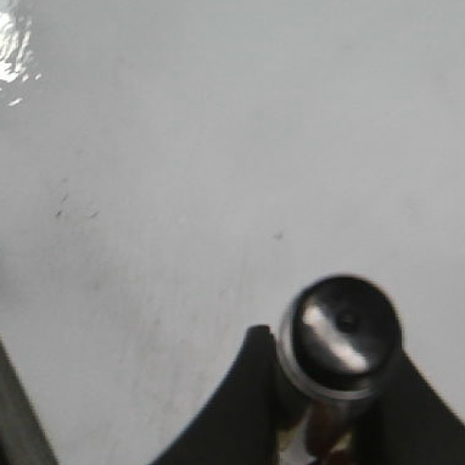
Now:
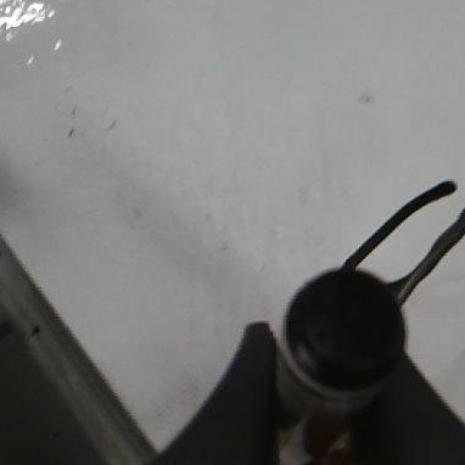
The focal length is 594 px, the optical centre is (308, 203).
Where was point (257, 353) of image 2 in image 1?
on the gripper
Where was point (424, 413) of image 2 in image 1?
on the gripper
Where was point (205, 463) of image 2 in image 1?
on the gripper
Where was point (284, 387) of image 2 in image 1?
on the gripper
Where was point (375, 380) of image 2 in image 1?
on the gripper
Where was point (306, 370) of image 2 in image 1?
on the gripper
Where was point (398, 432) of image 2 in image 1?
on the gripper
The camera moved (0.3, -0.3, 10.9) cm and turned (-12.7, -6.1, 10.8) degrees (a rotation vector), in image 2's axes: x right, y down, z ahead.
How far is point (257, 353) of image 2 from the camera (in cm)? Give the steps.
Match in image 1: it moves with the camera, so can't triangulate
Estimated depth ~ 9.8 cm
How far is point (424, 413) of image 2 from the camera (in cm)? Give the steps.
Match in image 1: it moves with the camera, so can't triangulate
Estimated depth ~ 7.9 cm
